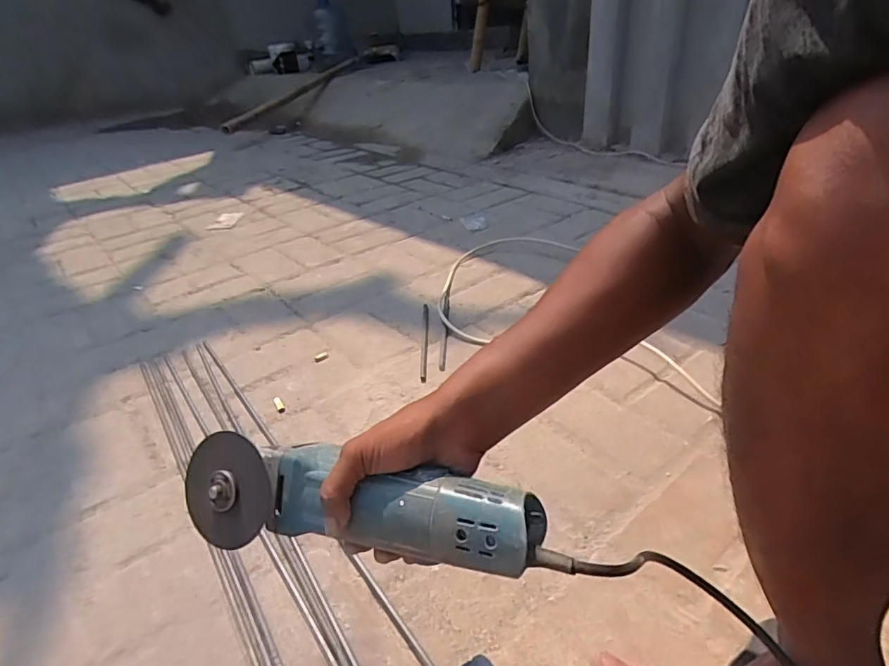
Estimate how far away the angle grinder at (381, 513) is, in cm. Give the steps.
Opposite edges: (184, 487), (547, 522)
Real span ≈ 26.1 cm
Span in pixels = √((547 − 184)² + (522 − 487)²) = 365 px
Focal length ≈ 520 px
Distance = focal length × real span / span in pixels = 520 × 26.1 / 365 = 37.2 cm
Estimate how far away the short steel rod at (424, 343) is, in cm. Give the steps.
Opposite edges: (426, 303), (423, 383)
Real span ≈ 13.9 cm
Span in pixels = √((426 − 423)² + (383 − 303)²) = 80 px
Distance = focal length × real span / span in pixels = 520 × 13.9 / 80 = 90.3 cm
